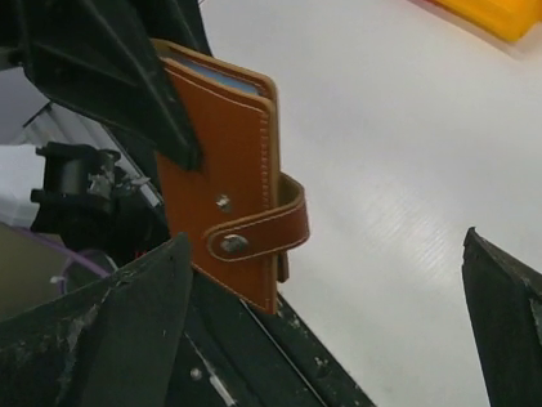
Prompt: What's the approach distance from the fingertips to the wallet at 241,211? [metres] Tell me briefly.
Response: Along the tool axis, the wallet at 241,211 sits beyond the tool tip by 0.040 metres.

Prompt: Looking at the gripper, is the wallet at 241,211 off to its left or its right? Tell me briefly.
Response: In this image, the wallet at 241,211 sits on the gripper's left.

